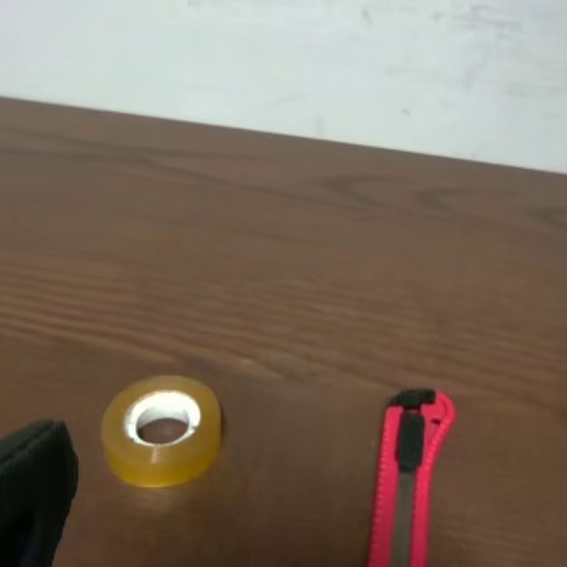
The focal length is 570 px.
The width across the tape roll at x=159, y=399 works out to 6 centimeters.
